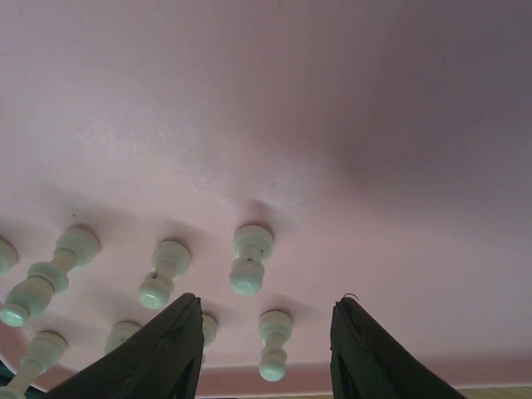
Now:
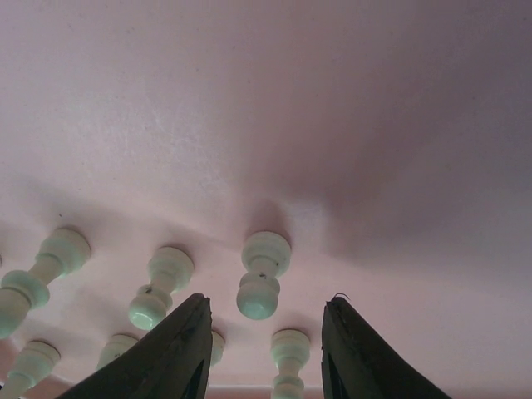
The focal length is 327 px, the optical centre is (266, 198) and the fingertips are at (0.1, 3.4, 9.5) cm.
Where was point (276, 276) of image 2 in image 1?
[261, 261]
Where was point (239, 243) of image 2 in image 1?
[230, 235]
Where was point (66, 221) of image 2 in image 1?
[79, 220]
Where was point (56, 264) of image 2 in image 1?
[72, 257]
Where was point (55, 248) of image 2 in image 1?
[70, 244]
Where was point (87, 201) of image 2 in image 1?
[98, 202]
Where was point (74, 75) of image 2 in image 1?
[91, 97]
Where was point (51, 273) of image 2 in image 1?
[68, 265]
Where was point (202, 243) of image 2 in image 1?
[198, 236]
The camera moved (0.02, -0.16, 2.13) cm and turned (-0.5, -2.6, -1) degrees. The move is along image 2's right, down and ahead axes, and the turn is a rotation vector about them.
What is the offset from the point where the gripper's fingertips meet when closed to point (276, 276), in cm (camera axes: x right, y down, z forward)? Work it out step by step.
Same point in image 1: (261, 261)
Lens distortion: small
With the camera's turn undone = (261, 261) rotated by (0.5, 2.6, 1) degrees = (275, 258)
Parallax in y = 258 − 276 = -18 px
Pixels from centre = 258 − 198 = 60 px
Depth = (focal length × move down − pixels from centre × move ahead) ÷ parallax = (327 × (-0.16) − 60 × 2.13) ÷ (-18) = (-52.32 − 127.8) ÷ (-18) = -180.12 ÷ (-18) = 10.0 cm
Right of the camera = (x − centre x) × depth ÷ focal length = (276 − 266) × 10.0 ÷ 327 = 0.3 cm
Down from the camera = (y − centre y) × depth ÷ focal length = (276 − 198) × 10.0 ÷ 327 = 2.4 cm
From the fingertips = (right, down, depth) − fingertips = (0.3, 2.4, 10.0) − (0.1, 3.4, 9.5) = (0.2, -1.0, 0.5) cm
Would the fingertips close on that exact spot? maybe
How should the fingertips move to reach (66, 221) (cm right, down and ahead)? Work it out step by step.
Same point in image 1: (79, 220)
Lens distortion: small
With the camera's turn undone = (79, 220) rotated by (0.5, 2.6, 1) degrees = (98, 214)
Parallax in x = 98 − 66 = 32 px
Pixels from centre = 98 − 266 = -168 px
Depth = (focal length × move right − pixels from centre × move ahead) ÷ parallax = (327 × 0.02 − (-168) × 2.13) ÷ 32 = (6.54 − (-357.84)) ÷ 32 = 364.38 ÷ 32 = 11.4 cm
Right of the camera = (x − centre x) × depth ÷ focal length = (66 − 266) × 11.4 ÷ 327 = -7.0 cm
Down from the camera = (y − centre y) × depth ÷ focal length = (221 − 198) × 11.4 ÷ 327 = 0.8 cm
From the fingertips = (right, down, depth) − fingertips = (-7.0, 0.8, 11.4) − (0.1, 3.4, 9.5) = (-7.1, -2.6, 1.9) cm
Would the fingertips close on that exact spot? no
